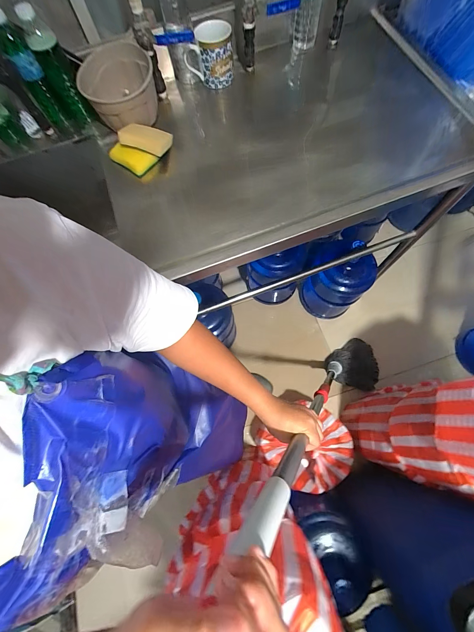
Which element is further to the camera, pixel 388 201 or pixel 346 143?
pixel 346 143

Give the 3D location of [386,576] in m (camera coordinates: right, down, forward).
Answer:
(0.392, 0.681, 0.694)

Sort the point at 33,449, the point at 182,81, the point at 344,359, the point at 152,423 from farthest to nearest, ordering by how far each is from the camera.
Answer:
the point at 344,359 → the point at 182,81 → the point at 152,423 → the point at 33,449

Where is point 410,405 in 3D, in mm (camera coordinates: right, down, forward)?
(528, 272, 808)

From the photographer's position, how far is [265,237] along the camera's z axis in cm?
56.3

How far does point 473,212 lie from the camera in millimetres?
1580

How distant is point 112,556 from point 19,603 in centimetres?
6.1

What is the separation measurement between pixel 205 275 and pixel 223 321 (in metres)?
0.523

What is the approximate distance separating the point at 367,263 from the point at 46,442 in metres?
1.103

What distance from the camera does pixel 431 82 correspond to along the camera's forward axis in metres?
0.662

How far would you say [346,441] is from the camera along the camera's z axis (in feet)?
3.392

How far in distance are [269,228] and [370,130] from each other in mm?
415

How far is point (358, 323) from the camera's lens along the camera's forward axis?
1410mm

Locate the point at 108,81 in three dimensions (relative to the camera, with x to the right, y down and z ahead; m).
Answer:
(-0.332, -0.607, 0.687)

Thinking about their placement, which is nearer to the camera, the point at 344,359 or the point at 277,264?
the point at 277,264

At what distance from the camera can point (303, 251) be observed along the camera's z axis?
1163mm

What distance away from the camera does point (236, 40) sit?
2.358 feet

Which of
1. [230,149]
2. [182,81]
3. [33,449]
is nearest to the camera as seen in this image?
[33,449]

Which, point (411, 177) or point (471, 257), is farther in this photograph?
point (471, 257)

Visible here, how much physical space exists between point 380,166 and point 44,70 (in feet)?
2.712

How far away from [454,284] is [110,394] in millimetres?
1794

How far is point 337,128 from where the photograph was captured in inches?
28.58

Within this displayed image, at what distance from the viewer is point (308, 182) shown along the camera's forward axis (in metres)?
0.614
